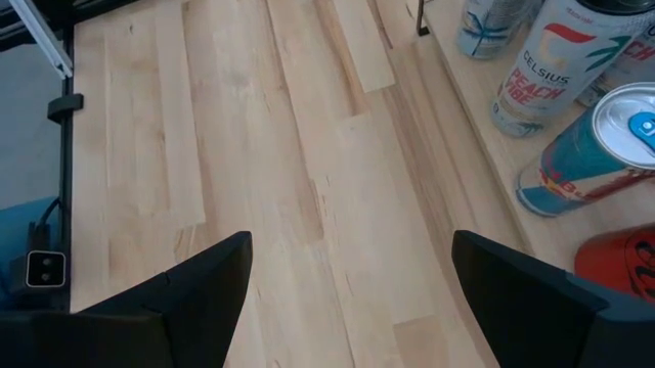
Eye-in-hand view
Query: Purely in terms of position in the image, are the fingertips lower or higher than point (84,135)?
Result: The fingertips are lower in the image.
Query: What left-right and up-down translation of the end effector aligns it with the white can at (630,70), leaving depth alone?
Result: Correction is 23.1cm right and 5.0cm up.
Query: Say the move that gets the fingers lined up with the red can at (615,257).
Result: Move 18.8cm right and 6.9cm down to align with the red can at (615,257).
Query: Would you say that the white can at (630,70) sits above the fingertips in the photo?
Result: Yes.
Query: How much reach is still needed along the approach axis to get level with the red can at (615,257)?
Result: Looks like 9.9cm.
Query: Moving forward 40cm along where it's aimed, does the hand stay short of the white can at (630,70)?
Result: no
